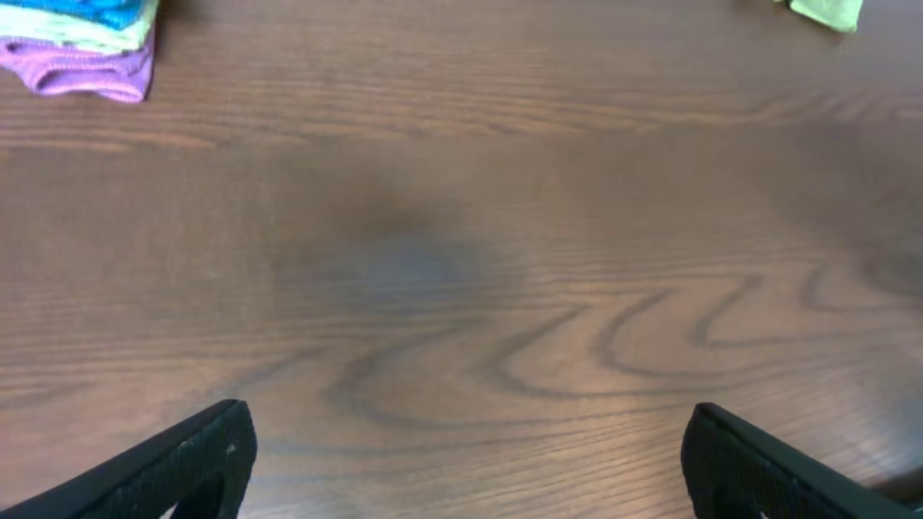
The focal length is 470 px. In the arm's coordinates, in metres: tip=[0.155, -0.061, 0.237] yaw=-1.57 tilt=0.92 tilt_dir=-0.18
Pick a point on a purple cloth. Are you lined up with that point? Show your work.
Purple cloth: pixel (55, 69)
Where the gripper would land if it went straight down: (380, 463)
Error right in the image ≈ -0.267 m
Error up in the image ≈ 0.266 m
Image right, in the arm's axes = (cos(yaw), sin(yaw)) = (cos(-1.57), sin(-1.57)) = (0.001, -1.000)
Image up, in the arm's axes = (-sin(yaw), cos(yaw)) = (1.000, 0.001)
Move = error right * image right + error up * image up = -0.267 * (0.001, -1.000) + 0.266 * (1.000, 0.001) = (0.266, 0.267) m
New position = tip + move = (0.155, -0.061) + (0.266, 0.267) = (0.421, 0.206) m
Length of the move = sqrt(0.266^2 + 0.267^2) = 0.377 m
Lined up (within 0.02 m)? 0.377 >= 0.02, so no
